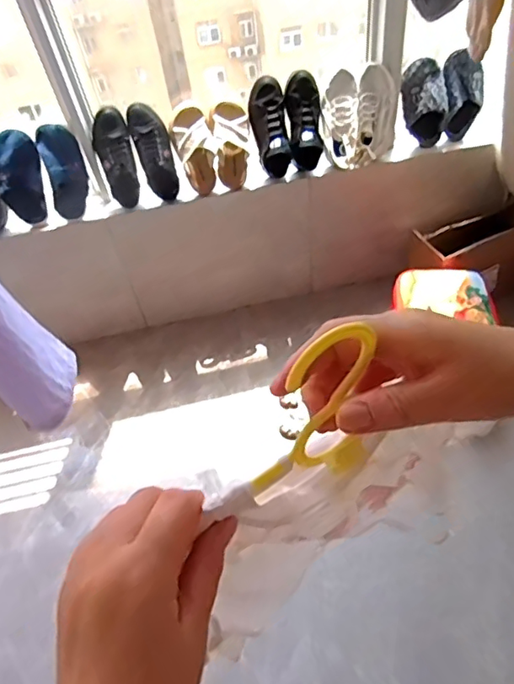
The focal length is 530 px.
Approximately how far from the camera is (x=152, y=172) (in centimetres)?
139.8

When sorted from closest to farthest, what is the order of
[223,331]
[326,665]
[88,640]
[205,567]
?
[88,640], [205,567], [326,665], [223,331]

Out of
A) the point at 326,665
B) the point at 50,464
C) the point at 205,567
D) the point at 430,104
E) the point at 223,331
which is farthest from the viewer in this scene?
the point at 223,331

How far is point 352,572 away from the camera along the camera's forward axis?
1.349 meters

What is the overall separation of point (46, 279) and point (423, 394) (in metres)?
1.533

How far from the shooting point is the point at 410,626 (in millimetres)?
1287

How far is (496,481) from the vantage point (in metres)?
1.390

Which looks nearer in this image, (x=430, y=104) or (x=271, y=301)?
(x=430, y=104)

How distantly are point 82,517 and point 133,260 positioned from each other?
0.757 meters

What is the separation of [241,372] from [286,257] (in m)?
0.413

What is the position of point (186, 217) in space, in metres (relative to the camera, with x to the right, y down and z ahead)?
(-0.220, -0.393, 1.646)

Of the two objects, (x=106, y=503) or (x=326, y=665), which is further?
(x=106, y=503)

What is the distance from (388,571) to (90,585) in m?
1.217

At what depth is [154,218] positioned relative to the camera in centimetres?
161.3

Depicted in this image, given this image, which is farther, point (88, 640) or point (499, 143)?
point (499, 143)

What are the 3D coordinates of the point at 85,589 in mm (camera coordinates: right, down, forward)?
(-82, 117, 270)

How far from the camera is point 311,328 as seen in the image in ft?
5.816

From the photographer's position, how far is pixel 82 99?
131.0 centimetres

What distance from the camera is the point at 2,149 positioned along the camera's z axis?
1350 millimetres

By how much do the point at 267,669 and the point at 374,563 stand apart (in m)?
0.333

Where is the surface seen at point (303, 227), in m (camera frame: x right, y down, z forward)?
(0.154, -0.383, 1.727)

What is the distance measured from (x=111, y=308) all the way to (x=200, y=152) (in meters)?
0.610

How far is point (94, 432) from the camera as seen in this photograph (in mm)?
1671
